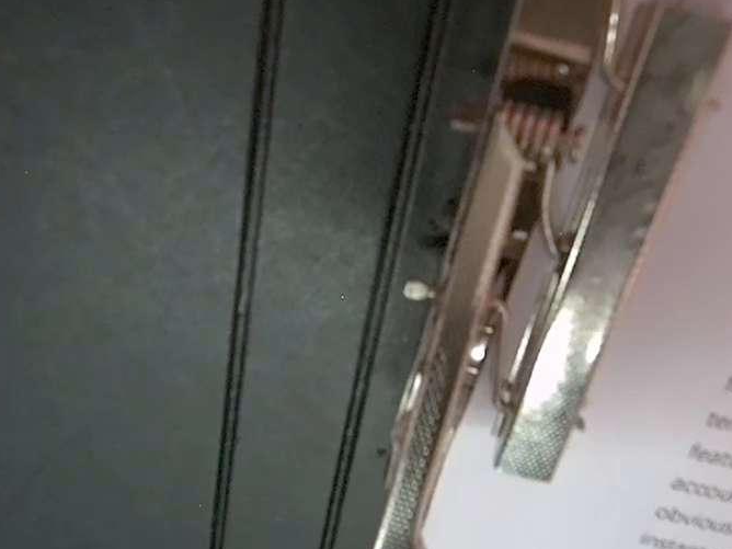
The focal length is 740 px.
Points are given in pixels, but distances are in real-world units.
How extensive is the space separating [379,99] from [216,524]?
3.29 inches

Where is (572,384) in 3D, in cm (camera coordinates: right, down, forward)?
(2.9, 1.4, 10.2)

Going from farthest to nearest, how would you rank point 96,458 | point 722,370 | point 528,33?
point 96,458 > point 722,370 > point 528,33

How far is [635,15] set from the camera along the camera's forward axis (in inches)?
3.19

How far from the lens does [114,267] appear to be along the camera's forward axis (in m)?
0.112

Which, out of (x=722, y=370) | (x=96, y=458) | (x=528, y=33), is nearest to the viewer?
(x=528, y=33)

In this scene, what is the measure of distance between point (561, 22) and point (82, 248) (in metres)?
0.074

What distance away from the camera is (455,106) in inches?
3.63

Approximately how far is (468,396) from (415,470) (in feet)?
0.043

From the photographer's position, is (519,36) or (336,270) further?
(336,270)

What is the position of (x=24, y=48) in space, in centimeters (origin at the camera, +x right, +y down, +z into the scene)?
(-4.3, -2.7, 9.6)

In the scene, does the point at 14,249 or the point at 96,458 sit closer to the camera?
the point at 14,249

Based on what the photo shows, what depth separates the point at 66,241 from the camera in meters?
0.111

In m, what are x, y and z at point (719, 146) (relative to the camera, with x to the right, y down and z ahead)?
(0.044, -0.015, 0.088)

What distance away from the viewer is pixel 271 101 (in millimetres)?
96

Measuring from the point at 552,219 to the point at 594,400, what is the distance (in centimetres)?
3.3

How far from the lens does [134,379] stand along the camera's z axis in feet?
0.405

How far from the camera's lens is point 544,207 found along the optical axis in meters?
0.092

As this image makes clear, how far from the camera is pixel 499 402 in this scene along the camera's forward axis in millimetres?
112

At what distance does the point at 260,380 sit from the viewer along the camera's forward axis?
120 millimetres

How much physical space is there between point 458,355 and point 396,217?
0.020 m

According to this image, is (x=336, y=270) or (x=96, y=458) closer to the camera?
(x=336, y=270)

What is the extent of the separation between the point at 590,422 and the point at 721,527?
3.1cm
